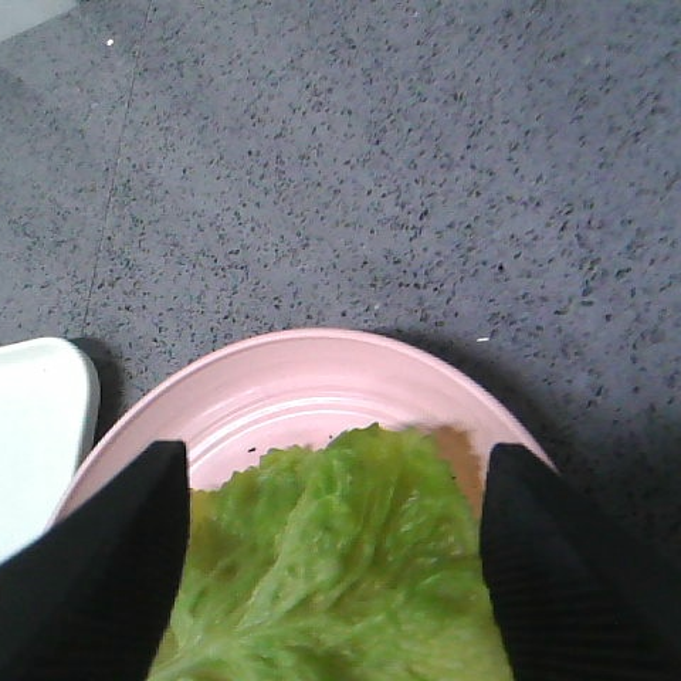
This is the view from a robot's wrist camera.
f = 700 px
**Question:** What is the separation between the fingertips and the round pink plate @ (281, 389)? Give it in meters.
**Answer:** Close to 0.127 meters.

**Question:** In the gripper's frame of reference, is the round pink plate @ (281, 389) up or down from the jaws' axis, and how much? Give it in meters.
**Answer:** Move 0.040 meters down.

